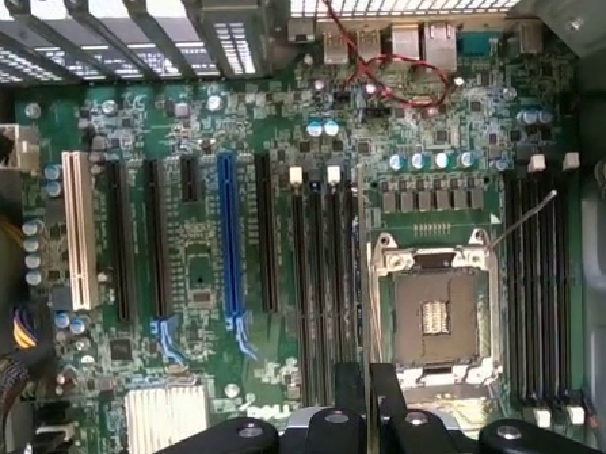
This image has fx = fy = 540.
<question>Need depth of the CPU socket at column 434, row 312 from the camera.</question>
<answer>31.1 cm</answer>
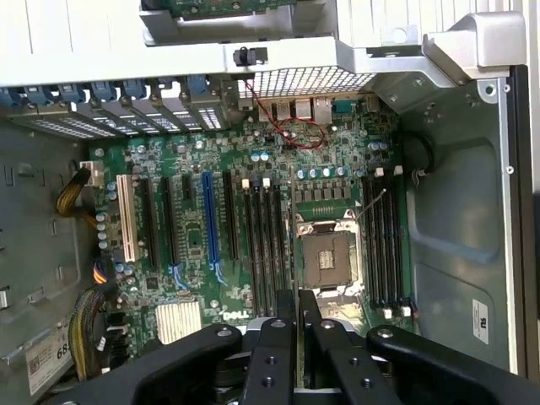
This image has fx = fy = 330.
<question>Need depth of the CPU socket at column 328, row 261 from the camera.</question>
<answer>35.1 cm</answer>
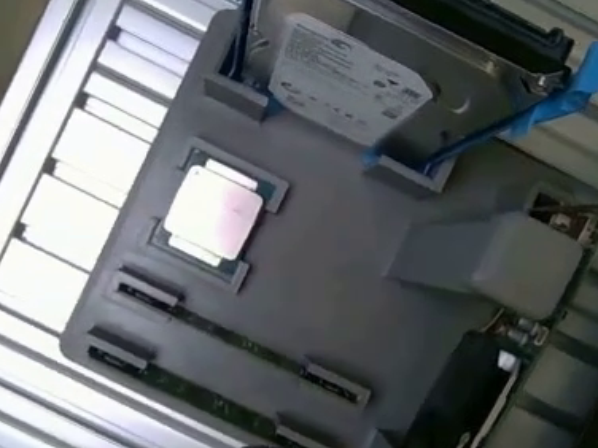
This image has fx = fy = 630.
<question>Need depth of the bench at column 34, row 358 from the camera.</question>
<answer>32.9 cm</answer>
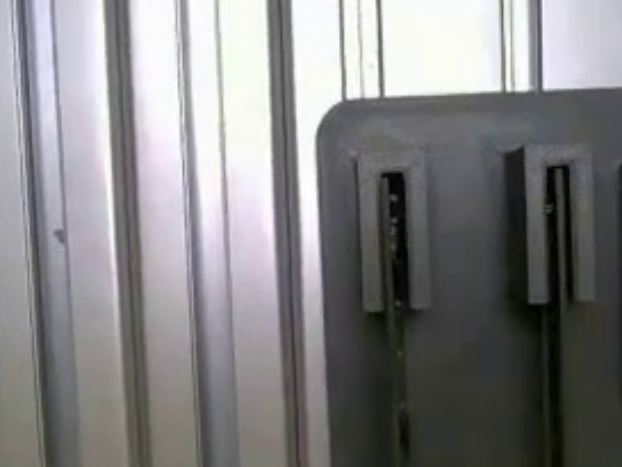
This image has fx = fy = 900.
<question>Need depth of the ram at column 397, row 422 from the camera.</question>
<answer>20.9 cm</answer>
